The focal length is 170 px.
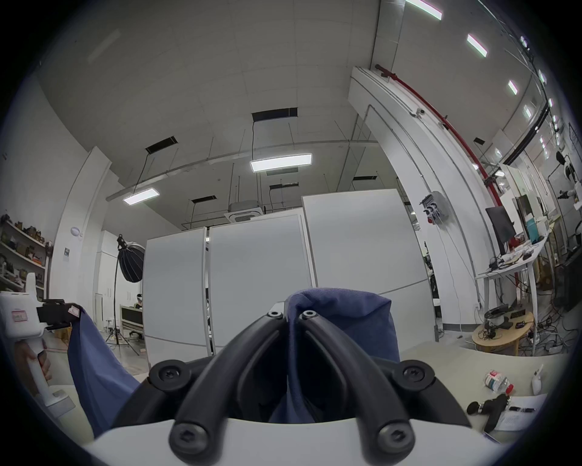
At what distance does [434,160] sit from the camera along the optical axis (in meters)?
1.647

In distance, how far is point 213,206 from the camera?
7728 mm

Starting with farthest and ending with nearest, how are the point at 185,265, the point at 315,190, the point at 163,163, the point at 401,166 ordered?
1. the point at 315,190
2. the point at 163,163
3. the point at 401,166
4. the point at 185,265

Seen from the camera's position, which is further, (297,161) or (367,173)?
(367,173)

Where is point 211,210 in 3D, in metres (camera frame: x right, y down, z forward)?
(-4.000, -1.143, 8.009)

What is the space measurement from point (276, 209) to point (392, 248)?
23.567 feet

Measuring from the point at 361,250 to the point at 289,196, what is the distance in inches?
266.22

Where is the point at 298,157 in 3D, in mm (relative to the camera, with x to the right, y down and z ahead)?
(144, -1480, 3131)

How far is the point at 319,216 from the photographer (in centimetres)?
171.1

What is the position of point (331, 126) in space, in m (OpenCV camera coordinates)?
(1.226, -3.270, 4.530)

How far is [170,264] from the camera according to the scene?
5.262 ft

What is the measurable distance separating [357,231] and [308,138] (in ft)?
14.618

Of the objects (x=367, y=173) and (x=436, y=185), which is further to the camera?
(x=367, y=173)

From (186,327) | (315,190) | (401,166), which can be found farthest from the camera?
(315,190)

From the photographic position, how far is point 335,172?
6.797 m

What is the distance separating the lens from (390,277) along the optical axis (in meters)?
1.435

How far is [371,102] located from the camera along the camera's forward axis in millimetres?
2664

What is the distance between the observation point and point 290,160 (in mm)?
3198

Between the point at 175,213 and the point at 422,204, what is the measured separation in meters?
9.631

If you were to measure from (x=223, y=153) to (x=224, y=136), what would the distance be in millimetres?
685

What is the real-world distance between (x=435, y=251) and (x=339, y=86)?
4.340 m

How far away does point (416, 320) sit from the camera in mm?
1246

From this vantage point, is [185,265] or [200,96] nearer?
[185,265]
